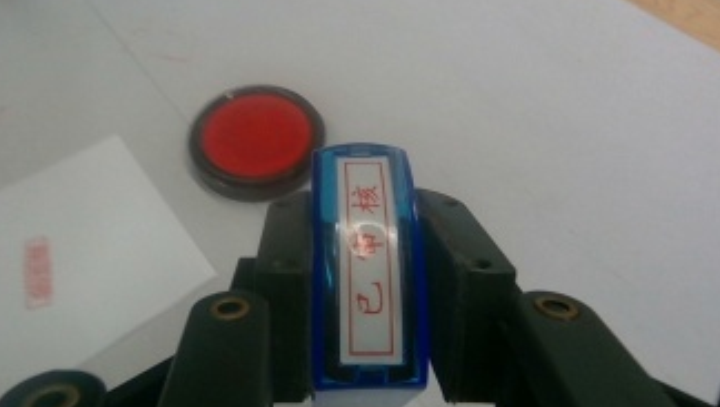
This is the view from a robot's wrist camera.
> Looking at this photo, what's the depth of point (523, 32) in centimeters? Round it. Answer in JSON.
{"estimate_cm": 32}
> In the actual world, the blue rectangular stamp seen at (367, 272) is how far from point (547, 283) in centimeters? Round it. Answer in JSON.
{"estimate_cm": 16}
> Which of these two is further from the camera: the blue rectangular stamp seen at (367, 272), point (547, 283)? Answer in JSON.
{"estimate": "point (547, 283)"}
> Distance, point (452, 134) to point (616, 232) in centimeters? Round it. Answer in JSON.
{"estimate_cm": 9}
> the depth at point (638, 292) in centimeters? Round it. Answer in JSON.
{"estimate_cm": 22}
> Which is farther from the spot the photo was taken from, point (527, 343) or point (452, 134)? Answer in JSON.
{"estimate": "point (452, 134)"}
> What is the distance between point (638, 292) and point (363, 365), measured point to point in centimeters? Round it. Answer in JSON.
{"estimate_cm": 19}
